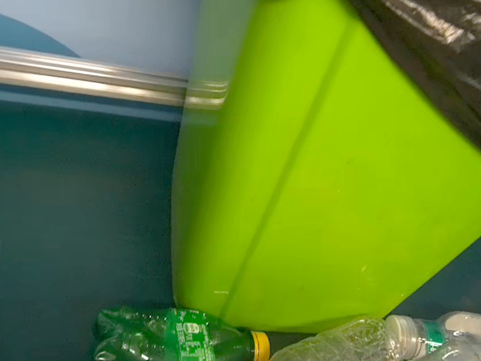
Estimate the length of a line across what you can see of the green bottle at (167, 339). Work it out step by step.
Physical size ≈ 15.2 cm
Edge pixels: (96, 337), (269, 342)
Size in the image = √((269 − 96)² + (342 − 337)²) = 173 px
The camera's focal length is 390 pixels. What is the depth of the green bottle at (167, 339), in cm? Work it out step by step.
Distance = focal length × physical size / size in the image = 390 × 15.2 / 173 = 34.3 cm
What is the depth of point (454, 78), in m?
0.187
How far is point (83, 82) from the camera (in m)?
0.467
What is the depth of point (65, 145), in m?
0.492
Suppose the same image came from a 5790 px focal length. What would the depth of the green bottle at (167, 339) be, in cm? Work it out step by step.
Distance = focal length × physical size / size in the image = 5790 × 15.2 / 173 = 508.7 cm
